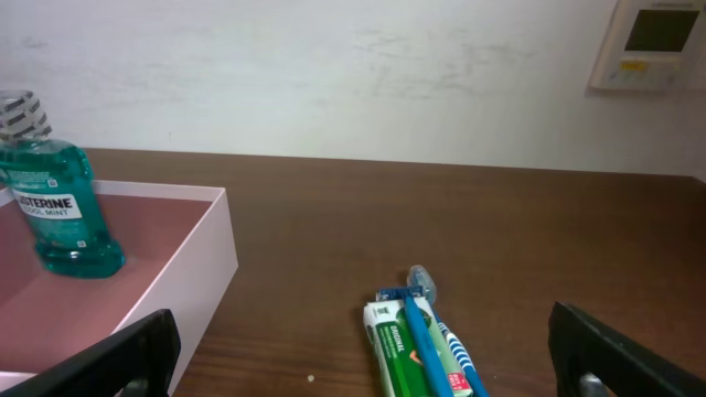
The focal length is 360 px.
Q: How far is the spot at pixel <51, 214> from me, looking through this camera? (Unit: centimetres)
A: 30.7
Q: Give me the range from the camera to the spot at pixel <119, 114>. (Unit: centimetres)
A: 61.2
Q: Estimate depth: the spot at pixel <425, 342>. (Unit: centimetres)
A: 25.1
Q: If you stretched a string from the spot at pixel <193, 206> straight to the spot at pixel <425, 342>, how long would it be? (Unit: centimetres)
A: 23.3
